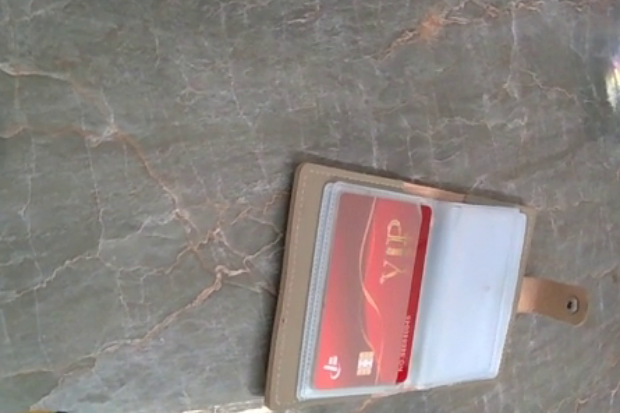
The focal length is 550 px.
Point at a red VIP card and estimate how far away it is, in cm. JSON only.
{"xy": [379, 237], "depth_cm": 24.6}
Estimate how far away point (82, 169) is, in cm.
18.2
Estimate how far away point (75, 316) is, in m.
0.187
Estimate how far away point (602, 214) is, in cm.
36.7
